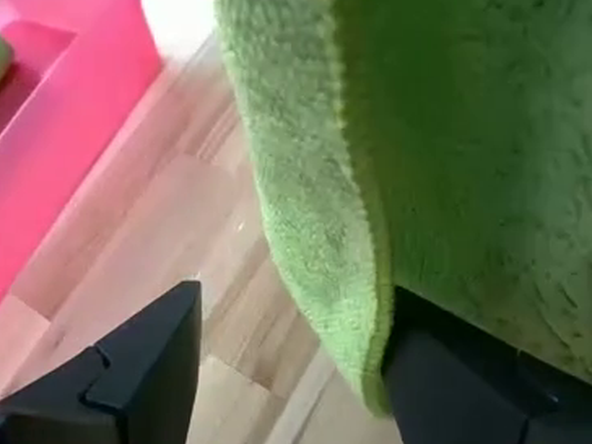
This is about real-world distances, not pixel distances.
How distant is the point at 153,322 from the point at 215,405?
160mm

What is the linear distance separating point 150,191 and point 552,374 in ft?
0.804

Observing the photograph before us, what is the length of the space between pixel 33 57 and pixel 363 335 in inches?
14.25

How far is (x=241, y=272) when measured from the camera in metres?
0.252

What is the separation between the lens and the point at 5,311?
272 millimetres

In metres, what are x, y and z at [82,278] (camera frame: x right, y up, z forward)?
(-0.113, -0.030, 0.270)

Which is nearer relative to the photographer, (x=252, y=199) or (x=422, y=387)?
(x=422, y=387)

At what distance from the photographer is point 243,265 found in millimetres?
253

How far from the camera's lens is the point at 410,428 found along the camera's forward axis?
91 millimetres

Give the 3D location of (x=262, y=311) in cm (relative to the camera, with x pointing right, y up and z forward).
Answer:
(-1.6, -4.1, 24.1)

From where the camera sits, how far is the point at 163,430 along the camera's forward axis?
7.4 centimetres

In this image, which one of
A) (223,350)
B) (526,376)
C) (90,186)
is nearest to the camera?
(526,376)

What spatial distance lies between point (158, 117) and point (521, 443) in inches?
11.10

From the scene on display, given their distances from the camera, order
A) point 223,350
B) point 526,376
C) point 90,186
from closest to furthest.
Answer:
point 526,376 → point 223,350 → point 90,186

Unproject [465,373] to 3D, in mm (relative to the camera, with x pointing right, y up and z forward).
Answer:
(23, -21, 74)

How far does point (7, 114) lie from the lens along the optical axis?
0.345 meters

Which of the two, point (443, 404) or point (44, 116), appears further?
point (44, 116)

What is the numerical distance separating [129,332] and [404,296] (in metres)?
0.050

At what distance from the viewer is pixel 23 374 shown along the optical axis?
0.831 feet

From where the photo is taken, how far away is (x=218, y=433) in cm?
22.1

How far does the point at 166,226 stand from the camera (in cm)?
27.3

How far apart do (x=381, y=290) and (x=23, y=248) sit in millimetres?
248

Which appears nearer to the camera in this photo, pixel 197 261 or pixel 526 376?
pixel 526 376
